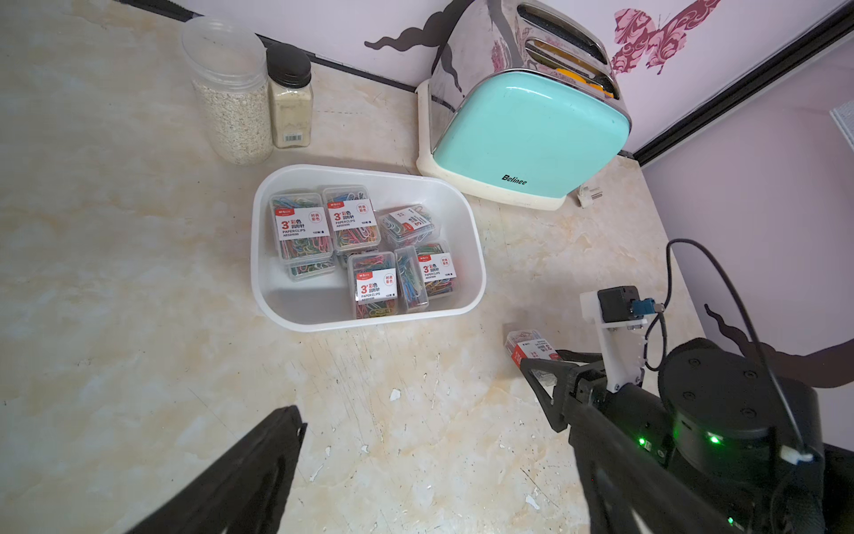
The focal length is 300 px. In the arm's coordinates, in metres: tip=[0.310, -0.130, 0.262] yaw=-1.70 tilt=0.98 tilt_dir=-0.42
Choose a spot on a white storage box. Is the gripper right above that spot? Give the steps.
White storage box: pixel (309, 305)
Going straight down, the gripper lands at: (334, 416)
Error right in the image ≈ -0.040 m
Error up in the image ≈ 0.102 m
Image right, in the arm's axes = (cos(yaw), sin(yaw)) = (cos(-1.70), sin(-1.70)) = (-0.129, -0.992)
Image up, in the arm's axes = (-sin(yaw), cos(yaw)) = (0.992, -0.129)
Move = error right · image right + error up · image up = -0.040 · (-0.129, -0.992) + 0.102 · (0.992, -0.129) = (0.106, 0.027) m
Target = tip + move = (0.310, -0.130) + (0.106, 0.027) = (0.416, -0.103) m
Length of the move = √(0.106² + 0.027²) = 0.109 m
Lined up (within 0.02 m)? 0.109 ≥ 0.02, so no
